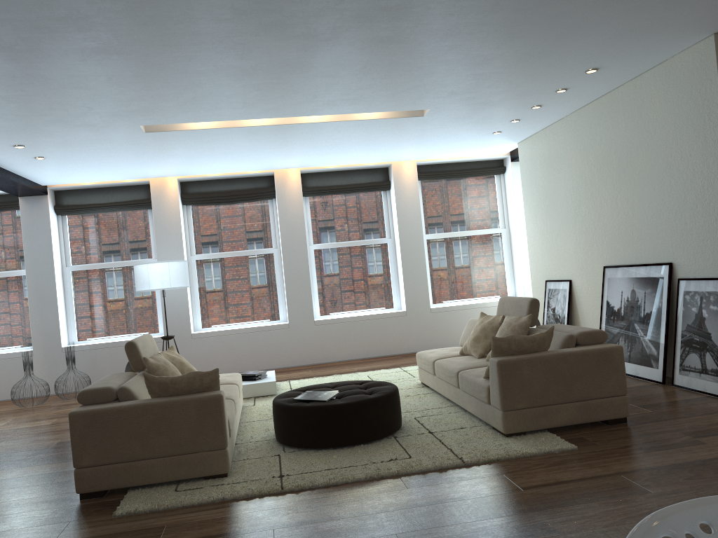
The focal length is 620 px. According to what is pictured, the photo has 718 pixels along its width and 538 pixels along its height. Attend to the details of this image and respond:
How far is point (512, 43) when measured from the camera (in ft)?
16.0

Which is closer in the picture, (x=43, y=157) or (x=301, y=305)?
(x=43, y=157)

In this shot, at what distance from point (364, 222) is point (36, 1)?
690cm

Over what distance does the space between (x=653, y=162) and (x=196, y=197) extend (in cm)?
639

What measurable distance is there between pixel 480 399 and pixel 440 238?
5.51m

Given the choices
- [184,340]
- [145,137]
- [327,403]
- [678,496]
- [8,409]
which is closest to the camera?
[678,496]

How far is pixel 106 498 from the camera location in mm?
4078

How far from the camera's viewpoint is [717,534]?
3.52 feet

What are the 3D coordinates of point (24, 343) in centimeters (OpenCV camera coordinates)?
(-496, 111, 923)

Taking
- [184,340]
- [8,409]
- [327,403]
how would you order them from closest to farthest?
[327,403] → [8,409] → [184,340]

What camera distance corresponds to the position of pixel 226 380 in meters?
6.19

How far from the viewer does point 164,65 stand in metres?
4.63

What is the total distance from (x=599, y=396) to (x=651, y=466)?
3.15ft

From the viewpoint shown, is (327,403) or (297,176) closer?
(327,403)

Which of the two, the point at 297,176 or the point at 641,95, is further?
the point at 297,176

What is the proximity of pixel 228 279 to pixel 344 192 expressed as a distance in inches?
89.5

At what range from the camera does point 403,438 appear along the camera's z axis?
4.79 meters

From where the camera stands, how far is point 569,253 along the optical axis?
785 cm

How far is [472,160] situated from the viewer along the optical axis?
10.2 m

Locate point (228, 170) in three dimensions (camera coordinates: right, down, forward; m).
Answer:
(-1.89, -1.43, 9.03)

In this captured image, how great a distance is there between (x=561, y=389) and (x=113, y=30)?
3.93 meters

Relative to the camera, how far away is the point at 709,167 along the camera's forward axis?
5280 millimetres

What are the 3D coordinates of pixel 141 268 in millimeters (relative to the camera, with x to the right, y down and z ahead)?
(-2819, -5, 8052)
